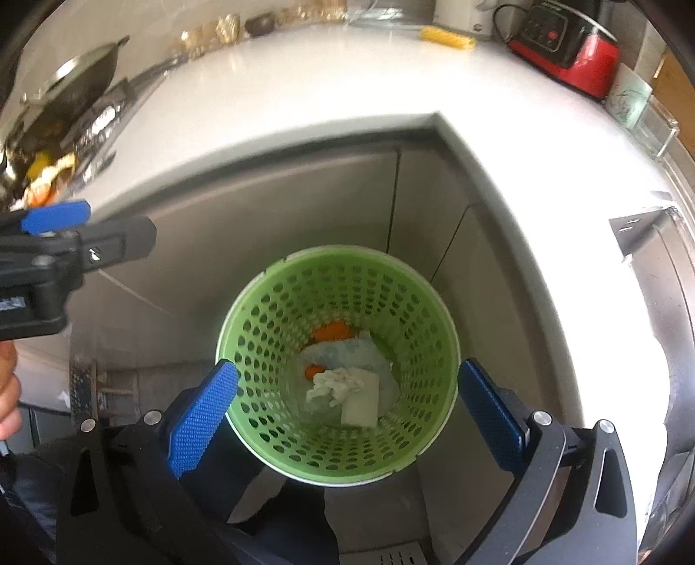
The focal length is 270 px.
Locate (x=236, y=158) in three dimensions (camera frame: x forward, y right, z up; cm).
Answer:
(19.8, -9.5, 11.1)

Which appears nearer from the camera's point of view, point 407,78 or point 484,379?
point 484,379

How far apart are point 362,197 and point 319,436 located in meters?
0.344

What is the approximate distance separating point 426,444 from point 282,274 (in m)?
0.250

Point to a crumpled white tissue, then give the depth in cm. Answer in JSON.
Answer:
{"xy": [334, 383], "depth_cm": 42.1}

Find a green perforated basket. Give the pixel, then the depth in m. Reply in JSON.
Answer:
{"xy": [282, 313], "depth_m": 0.382}

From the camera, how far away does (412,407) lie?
1.106 feet

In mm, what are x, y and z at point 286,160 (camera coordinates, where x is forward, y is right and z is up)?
(234, -59, 122)

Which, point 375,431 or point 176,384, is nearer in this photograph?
point 375,431

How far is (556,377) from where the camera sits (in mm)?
116

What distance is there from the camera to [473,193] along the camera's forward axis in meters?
0.198

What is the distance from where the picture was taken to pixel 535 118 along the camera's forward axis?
19.4 cm

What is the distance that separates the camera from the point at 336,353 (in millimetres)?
467

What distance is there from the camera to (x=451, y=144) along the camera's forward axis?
186 mm

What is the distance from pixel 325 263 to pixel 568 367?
27.8 centimetres

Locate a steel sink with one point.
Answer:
(660, 270)

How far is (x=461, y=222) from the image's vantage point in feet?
0.761

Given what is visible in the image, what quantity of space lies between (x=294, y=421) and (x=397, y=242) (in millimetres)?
320

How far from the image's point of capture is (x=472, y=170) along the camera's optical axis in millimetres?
170

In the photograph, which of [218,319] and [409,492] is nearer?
[218,319]
